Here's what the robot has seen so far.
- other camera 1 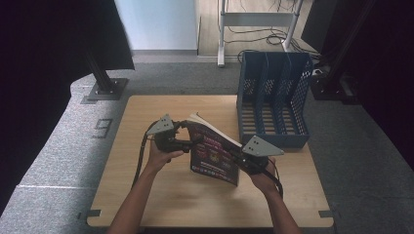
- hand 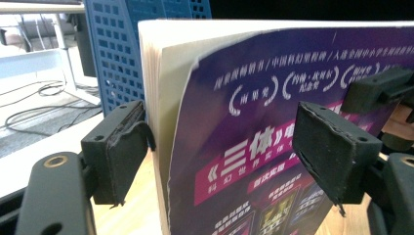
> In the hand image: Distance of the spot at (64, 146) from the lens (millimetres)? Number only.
381
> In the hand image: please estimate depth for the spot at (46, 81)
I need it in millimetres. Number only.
1940
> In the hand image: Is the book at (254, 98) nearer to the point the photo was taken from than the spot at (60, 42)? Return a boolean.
True
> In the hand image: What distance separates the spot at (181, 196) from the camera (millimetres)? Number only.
101
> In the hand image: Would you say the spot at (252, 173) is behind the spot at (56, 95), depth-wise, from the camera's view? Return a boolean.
False
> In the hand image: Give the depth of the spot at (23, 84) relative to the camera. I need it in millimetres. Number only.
1854
